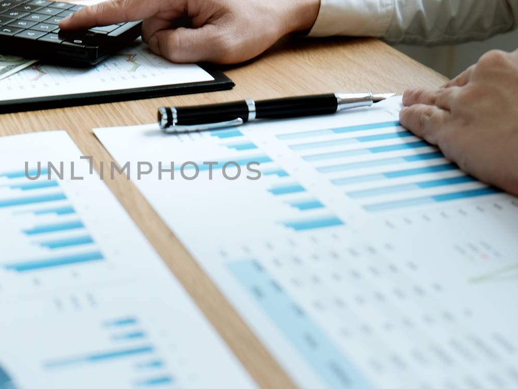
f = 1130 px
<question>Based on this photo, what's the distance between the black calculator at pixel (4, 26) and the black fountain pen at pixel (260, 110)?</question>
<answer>19.3 cm</answer>
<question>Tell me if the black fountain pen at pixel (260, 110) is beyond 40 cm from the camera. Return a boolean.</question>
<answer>true</answer>
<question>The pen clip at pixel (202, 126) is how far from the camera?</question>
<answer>66.7 cm</answer>
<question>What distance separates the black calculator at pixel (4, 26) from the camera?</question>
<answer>75.9 cm</answer>
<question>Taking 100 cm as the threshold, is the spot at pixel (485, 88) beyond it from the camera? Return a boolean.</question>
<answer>false</answer>
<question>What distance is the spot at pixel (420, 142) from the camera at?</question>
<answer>66.5 cm</answer>
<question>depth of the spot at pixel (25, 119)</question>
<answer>67.4 cm</answer>
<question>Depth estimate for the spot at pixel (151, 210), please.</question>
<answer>58.8 cm</answer>
